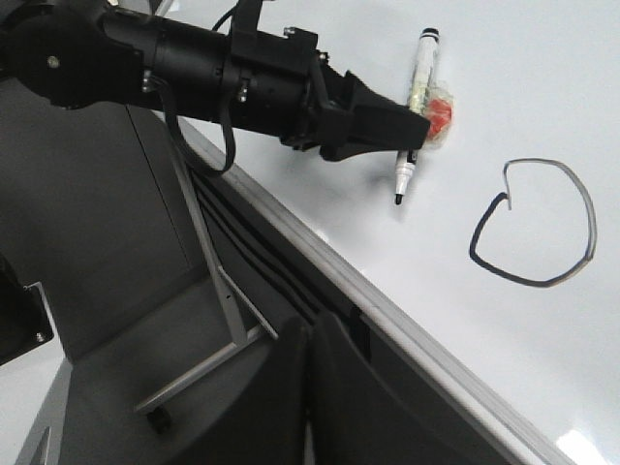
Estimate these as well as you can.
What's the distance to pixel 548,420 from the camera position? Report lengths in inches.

10.9 inches

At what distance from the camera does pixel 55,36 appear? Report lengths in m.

0.242 metres

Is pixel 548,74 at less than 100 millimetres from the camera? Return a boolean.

False

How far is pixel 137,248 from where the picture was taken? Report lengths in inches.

45.1 inches

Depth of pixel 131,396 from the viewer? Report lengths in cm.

122.8 centimetres

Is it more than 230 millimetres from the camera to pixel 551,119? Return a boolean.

True

